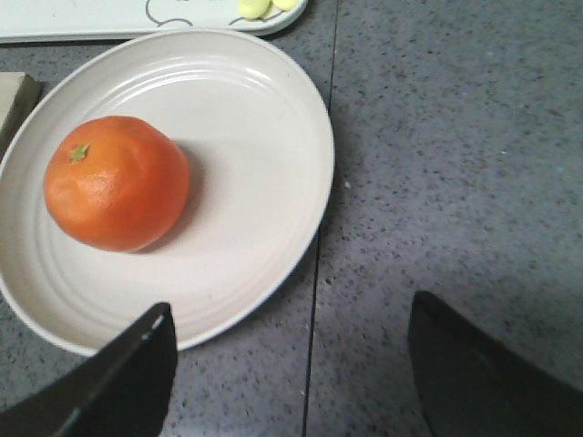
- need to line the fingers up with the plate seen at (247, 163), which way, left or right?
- To line up with the plate seen at (247, 163), the gripper must shift left.
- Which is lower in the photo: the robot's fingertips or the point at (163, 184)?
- The robot's fingertips are lower in the photo.
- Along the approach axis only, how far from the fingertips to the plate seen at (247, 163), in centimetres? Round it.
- Depth-wise, along the approach, the plate seen at (247, 163) lies in front of the fingers by 16cm.
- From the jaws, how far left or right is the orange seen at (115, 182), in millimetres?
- The lateral move that lines the hand up with the orange seen at (115, 182) is 83mm left.
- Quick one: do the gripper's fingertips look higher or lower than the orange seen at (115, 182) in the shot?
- The gripper's fingertips are lower in the shot.
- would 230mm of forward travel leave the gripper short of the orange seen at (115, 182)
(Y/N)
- N
